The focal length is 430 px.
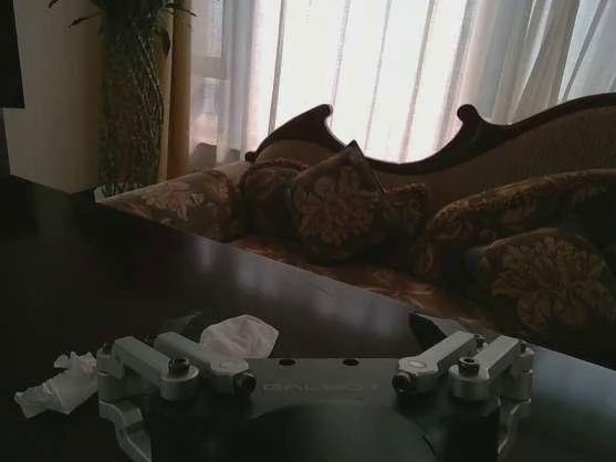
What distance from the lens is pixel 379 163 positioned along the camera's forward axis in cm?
172.4

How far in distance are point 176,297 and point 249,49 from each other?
7.475 feet

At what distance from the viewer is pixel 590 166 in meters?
1.398

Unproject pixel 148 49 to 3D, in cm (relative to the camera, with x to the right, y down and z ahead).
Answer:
(-73.6, -84.2, 194.0)

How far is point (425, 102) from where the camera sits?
2166 millimetres

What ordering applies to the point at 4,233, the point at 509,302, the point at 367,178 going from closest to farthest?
the point at 4,233 < the point at 509,302 < the point at 367,178

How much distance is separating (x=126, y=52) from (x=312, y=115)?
927 millimetres

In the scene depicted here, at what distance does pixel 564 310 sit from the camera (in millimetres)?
1130

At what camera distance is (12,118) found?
2260 mm

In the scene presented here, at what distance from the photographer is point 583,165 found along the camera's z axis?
4.611ft

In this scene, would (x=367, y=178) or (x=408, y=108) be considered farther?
(x=408, y=108)

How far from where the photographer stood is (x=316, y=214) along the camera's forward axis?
145.4 centimetres

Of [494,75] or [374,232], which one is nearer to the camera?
[374,232]

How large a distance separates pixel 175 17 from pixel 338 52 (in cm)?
101.1

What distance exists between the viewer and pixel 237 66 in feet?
8.246

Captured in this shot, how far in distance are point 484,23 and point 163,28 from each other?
148.3cm

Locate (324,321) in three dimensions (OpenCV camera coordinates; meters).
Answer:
(0.017, 0.096, 0.467)

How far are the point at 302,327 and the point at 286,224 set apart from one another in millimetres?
1142

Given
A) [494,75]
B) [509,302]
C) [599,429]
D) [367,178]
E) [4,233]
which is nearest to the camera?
[599,429]

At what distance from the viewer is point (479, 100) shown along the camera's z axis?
2.065 meters

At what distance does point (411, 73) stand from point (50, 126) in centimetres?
207.4

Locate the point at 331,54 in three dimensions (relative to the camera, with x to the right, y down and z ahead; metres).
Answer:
(0.121, -0.933, 2.270)

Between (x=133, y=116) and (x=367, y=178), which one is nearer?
(x=367, y=178)
